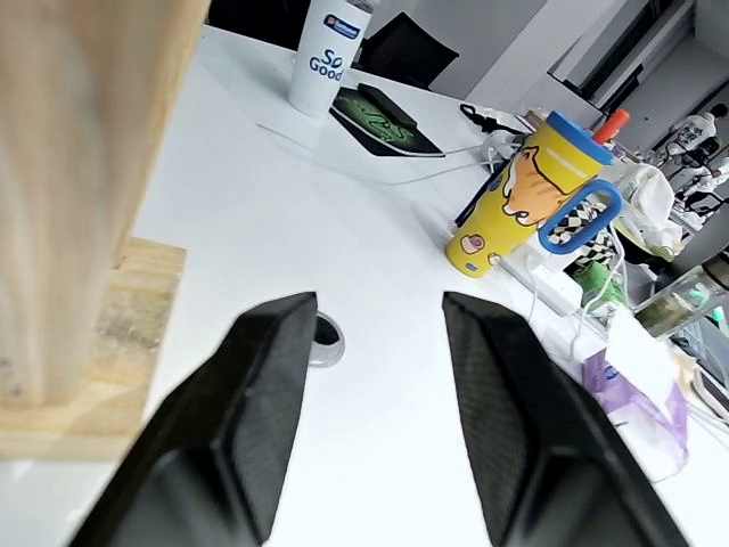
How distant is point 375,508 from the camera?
0.219 meters

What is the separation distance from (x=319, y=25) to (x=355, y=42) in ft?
0.185

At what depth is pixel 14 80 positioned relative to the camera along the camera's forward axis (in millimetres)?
74

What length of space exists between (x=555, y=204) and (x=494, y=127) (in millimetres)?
946

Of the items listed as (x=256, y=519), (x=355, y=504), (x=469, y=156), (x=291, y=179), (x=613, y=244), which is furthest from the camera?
(x=469, y=156)

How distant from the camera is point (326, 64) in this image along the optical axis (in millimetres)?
516

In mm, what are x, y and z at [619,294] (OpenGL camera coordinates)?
(406, -10, -570)

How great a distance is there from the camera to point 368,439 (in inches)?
9.78

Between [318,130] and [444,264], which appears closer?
[444,264]

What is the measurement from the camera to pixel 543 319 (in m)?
0.502

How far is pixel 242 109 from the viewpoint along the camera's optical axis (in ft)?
1.539

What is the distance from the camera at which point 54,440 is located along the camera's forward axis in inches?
5.79

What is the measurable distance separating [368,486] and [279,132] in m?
0.449

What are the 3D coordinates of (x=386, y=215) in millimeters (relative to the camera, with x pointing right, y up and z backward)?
(21, 101, -480)

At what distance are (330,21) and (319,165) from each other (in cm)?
20.0

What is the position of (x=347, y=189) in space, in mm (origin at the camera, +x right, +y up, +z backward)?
(-32, 136, -473)

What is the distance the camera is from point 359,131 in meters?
0.630

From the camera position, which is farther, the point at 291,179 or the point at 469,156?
the point at 469,156

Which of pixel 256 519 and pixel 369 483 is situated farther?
pixel 369 483

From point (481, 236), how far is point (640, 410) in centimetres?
25.0

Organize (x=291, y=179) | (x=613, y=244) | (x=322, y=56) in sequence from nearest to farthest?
(x=291, y=179), (x=322, y=56), (x=613, y=244)

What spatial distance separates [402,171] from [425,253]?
22.0cm

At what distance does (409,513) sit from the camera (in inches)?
8.98
